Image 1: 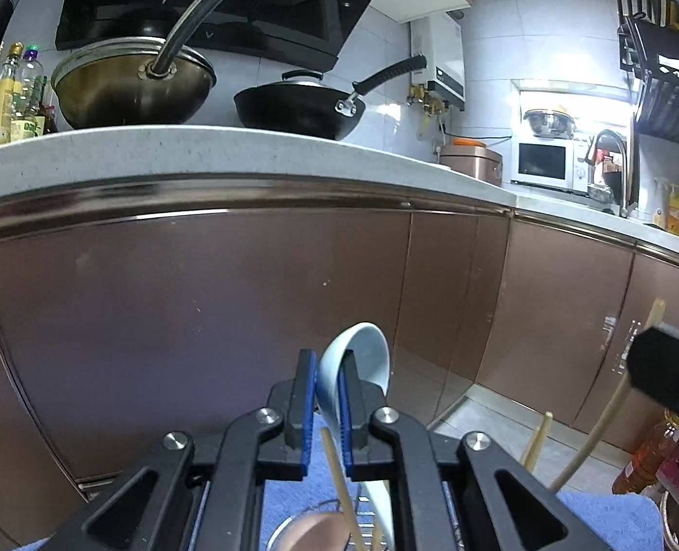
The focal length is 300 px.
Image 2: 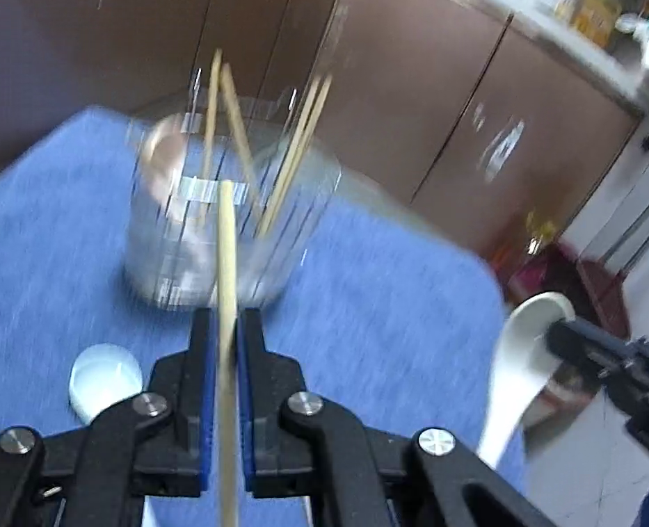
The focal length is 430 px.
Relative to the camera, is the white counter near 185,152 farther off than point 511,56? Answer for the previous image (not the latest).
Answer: No.
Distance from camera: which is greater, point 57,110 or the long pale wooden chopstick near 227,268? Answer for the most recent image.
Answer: point 57,110
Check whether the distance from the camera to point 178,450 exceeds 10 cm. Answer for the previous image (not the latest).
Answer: No.
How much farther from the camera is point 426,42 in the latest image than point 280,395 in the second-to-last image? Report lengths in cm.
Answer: 91.8
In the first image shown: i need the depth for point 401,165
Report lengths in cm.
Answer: 41.4
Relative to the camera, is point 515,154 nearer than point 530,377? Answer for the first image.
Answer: No.
